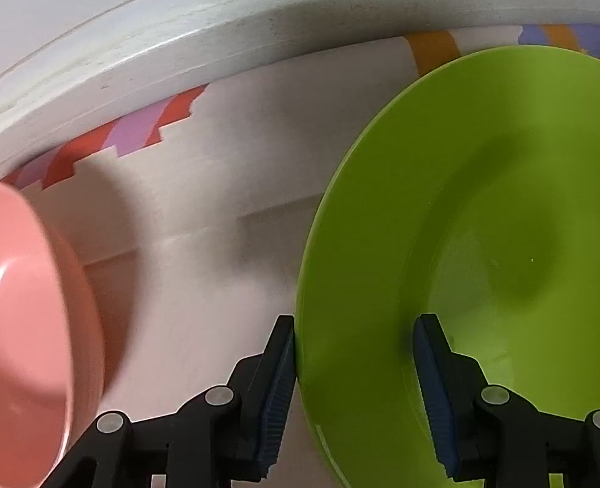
Operator: So how far away from us is the spot at (483, 361) in this picture? I need it in m.
Robot: 0.115 meters
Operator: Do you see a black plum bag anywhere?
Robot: no
Operator: Find the large green plate and give the pixel.
Robot: (515, 243)
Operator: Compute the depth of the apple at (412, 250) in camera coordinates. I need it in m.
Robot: apple not found
